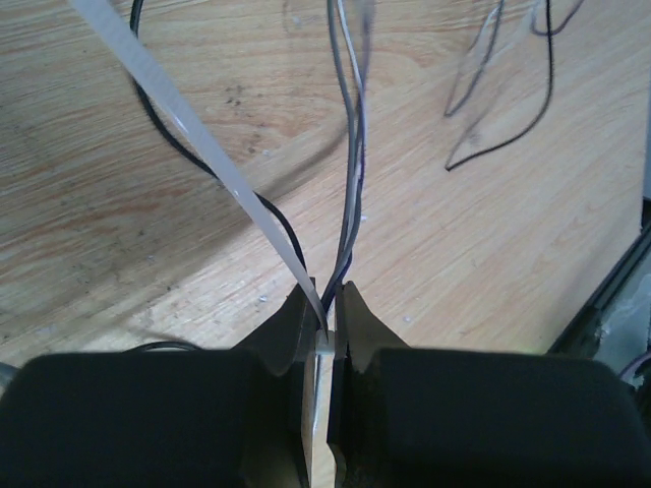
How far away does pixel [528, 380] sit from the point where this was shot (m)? 0.033
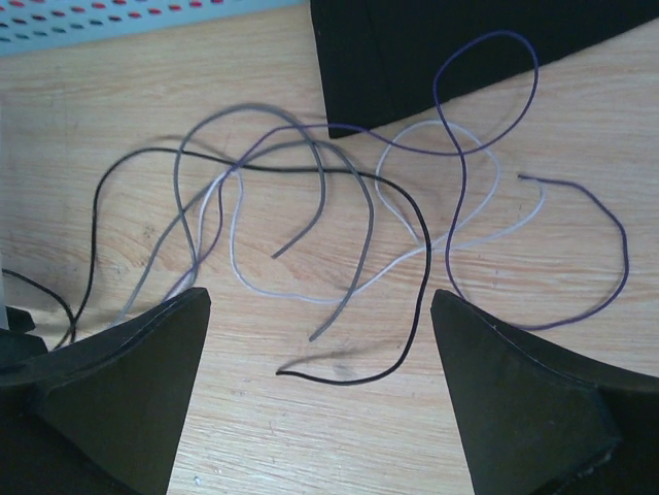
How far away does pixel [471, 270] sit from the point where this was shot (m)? 0.247
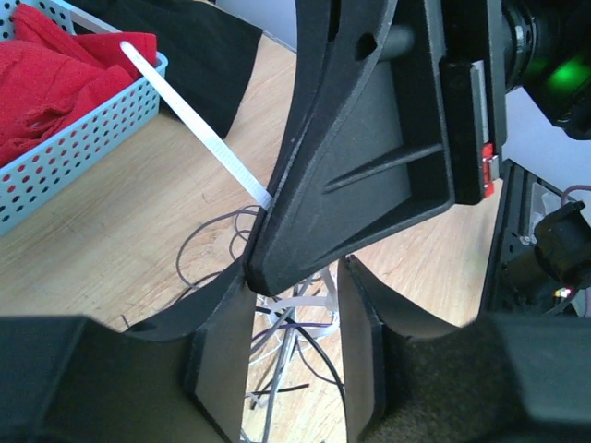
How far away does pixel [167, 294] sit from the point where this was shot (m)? 0.363
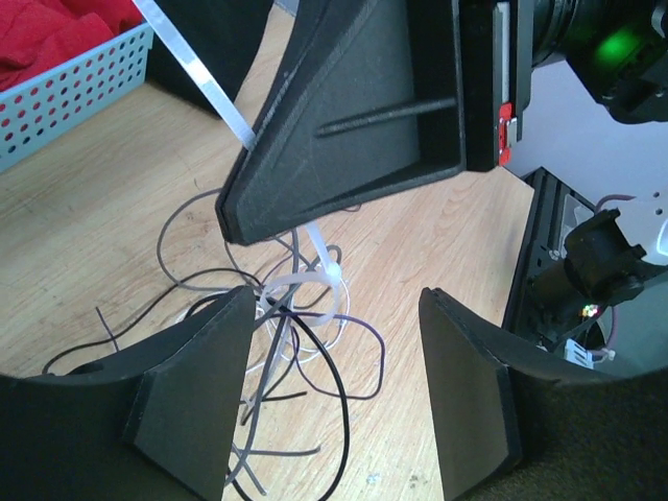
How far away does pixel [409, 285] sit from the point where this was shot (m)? 0.468
